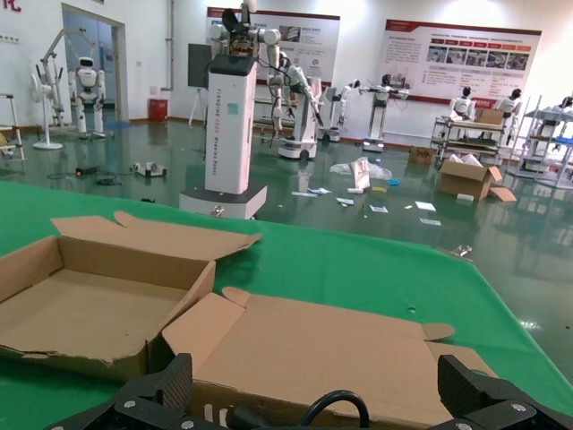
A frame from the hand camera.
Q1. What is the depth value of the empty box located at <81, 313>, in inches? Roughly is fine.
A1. ~17 inches

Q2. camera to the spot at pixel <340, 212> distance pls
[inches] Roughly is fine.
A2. ~135 inches

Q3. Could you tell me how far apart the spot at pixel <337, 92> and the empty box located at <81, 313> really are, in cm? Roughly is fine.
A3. ~672 centimeters

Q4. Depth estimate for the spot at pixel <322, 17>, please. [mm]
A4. ~6269 millimeters

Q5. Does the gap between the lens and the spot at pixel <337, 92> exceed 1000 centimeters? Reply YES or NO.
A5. NO

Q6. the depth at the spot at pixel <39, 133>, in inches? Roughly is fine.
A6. ~207 inches

